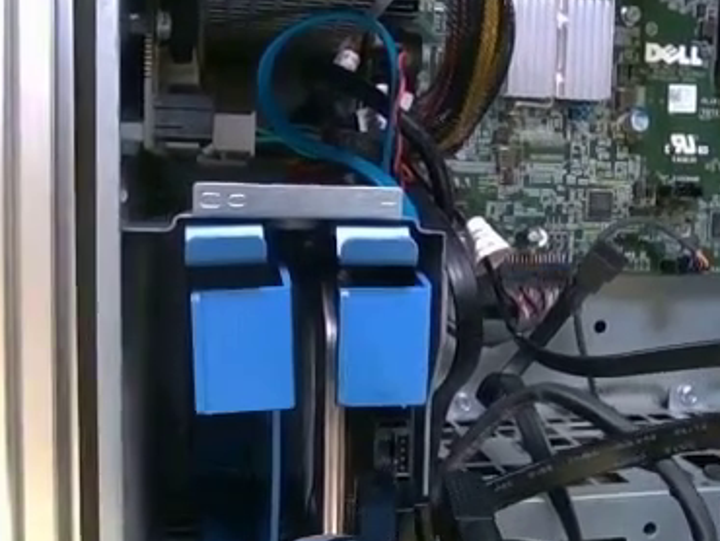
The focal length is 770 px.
**Question:** Give me the range from the camera to the green motherboard @ 703,80. (Unit: mm)
**Answer:** 321 millimetres.

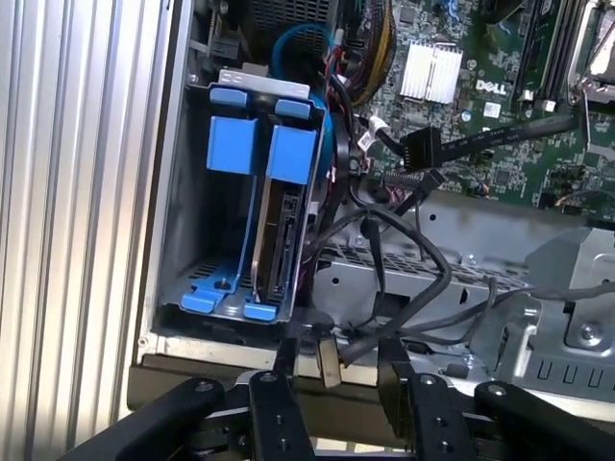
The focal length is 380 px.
**Question:** Give me the range from the camera to the point at 529,390. (Unit: mm)
**Answer:** 252 millimetres.

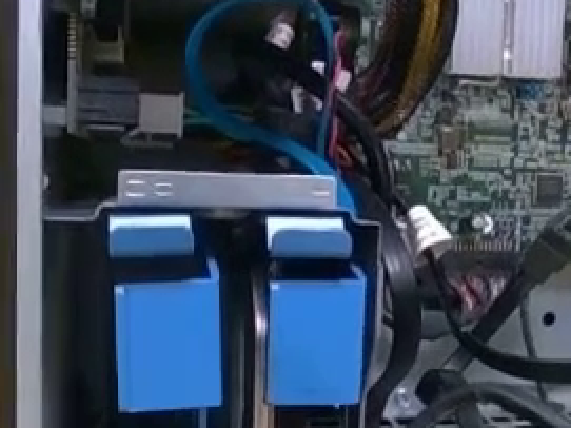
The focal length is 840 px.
**Question:** Give me the range from the camera to the disk @ 314,338. (Unit: mm)
**Answer:** 170 millimetres.

